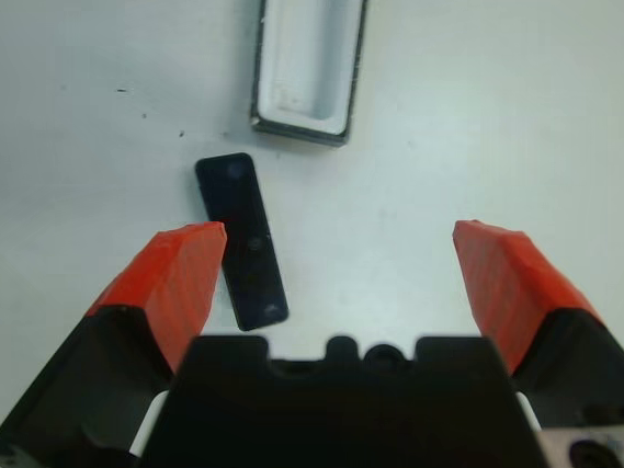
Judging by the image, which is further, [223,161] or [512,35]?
[512,35]

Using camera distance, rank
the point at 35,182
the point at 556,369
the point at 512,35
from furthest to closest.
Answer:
the point at 512,35 > the point at 35,182 > the point at 556,369

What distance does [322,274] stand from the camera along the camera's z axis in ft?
0.617

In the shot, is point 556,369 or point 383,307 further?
point 383,307

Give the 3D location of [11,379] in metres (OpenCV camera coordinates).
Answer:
(-0.151, 0.073, 0.167)

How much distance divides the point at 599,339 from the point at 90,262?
197 millimetres

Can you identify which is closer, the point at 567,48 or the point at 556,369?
the point at 556,369

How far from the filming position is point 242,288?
0.168m

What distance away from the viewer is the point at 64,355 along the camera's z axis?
2.47 inches

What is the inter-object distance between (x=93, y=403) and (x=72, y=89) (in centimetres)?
14.8

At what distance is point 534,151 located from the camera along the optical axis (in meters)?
0.201

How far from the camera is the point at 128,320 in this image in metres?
0.074

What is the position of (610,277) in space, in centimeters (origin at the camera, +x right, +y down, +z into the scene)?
(22.3, 3.2, 22.5)

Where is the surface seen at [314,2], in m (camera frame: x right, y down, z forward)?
(0.001, -0.112, 0.168)

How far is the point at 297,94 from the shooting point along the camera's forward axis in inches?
6.78

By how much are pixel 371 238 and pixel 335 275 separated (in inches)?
1.20

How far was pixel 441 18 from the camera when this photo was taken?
0.596 feet

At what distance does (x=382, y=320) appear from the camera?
198mm

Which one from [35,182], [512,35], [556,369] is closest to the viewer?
[556,369]

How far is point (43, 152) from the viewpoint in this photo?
15.9cm

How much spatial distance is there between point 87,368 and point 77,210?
0.124 meters

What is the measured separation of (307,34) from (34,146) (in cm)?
13.6

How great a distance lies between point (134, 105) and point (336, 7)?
0.106m
